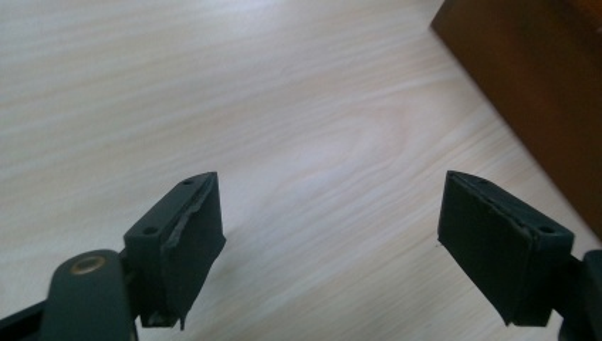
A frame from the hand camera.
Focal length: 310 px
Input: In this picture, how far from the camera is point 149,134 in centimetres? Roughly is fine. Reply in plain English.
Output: The range from the camera to point 149,134 is 14 cm.
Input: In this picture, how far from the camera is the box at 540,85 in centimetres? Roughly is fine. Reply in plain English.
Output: The range from the camera to the box at 540,85 is 15 cm.
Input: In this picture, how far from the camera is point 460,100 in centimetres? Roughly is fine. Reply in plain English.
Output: The range from the camera to point 460,100 is 18 cm.
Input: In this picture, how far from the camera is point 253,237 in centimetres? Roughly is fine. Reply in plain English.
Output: The range from the camera to point 253,237 is 13 cm.
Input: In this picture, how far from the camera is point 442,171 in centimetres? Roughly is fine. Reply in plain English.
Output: The range from the camera to point 442,171 is 16 cm.
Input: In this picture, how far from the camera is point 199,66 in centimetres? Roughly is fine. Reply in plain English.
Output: The range from the camera to point 199,66 is 16 cm.
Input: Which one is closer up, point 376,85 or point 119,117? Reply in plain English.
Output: From the camera's viewpoint, the closer of point 376,85 and point 119,117 is point 119,117.
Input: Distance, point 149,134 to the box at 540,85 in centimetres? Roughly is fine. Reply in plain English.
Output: The box at 540,85 lies at a distance from point 149,134 of about 19 cm.
